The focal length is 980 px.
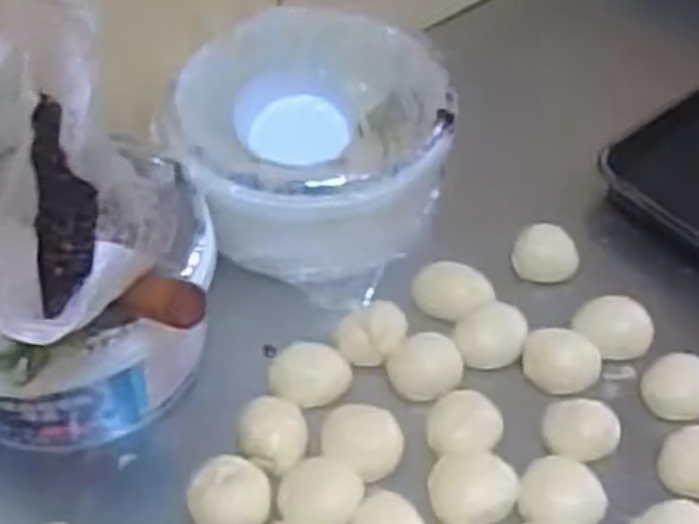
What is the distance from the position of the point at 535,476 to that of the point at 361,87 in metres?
0.359

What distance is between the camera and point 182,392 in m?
0.659

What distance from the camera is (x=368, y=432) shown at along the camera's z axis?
0.622m

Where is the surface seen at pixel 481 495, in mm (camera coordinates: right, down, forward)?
(80, 142, 591)

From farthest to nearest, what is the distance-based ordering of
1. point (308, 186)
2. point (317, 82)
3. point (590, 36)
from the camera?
point (590, 36)
point (317, 82)
point (308, 186)

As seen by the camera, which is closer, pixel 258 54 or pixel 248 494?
pixel 248 494

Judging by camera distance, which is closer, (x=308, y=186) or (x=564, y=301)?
(x=308, y=186)

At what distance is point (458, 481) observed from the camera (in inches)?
23.46

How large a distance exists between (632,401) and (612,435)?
1.43 inches

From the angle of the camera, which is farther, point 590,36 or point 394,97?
point 590,36

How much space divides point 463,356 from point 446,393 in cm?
3.2

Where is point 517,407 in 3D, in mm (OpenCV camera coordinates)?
(114, 99, 659)

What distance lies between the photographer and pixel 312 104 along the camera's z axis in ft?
2.622

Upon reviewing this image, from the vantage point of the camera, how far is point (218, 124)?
0.757 metres

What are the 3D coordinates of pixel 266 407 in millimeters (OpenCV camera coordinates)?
(-53, 94, 626)

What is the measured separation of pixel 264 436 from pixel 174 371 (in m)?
0.076

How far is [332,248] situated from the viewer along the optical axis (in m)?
0.691

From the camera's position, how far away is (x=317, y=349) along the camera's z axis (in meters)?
0.656

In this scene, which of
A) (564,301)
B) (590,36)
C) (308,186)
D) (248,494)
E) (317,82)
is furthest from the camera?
(590,36)

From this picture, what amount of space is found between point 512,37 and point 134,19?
1.233 ft

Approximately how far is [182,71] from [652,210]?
14.46 inches

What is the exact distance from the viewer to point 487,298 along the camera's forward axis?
706 mm

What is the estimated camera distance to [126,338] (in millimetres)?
568
